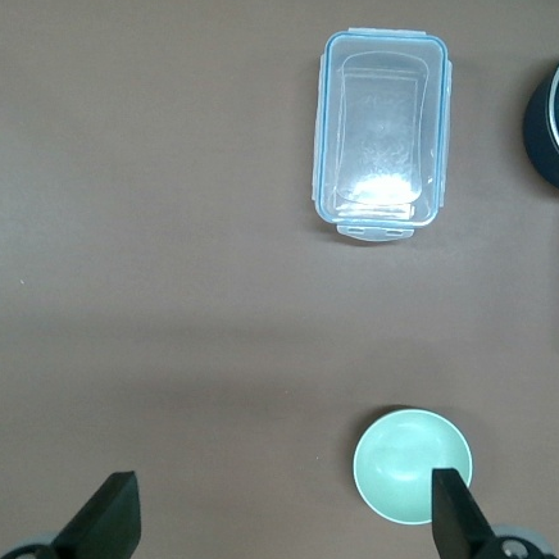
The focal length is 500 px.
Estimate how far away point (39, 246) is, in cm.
61.3
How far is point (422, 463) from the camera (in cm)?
60.1
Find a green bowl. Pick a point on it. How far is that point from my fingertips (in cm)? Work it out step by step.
Where the fingertips would meet: at (285, 478), depth ≈ 16.4 cm
Green bowl: at (410, 442), depth ≈ 60.0 cm
Forward = object depth - fingertip depth = 60.0 - 16.4 = 43.6 cm
Right of the fingertips ≈ 12.3 cm
Down from the fingertips ≈ 11.6 cm
Distance = √(forward² + right² + down²) = √(43.6² + 12.3² + 11.6²) = 46.8 cm
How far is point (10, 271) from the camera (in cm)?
61.7
